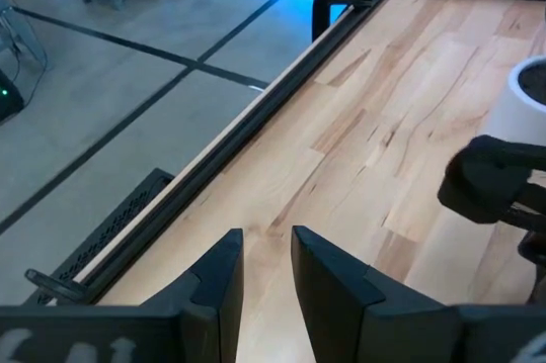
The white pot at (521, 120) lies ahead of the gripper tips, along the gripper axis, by 19.9 centimeters.
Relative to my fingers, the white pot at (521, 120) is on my right.
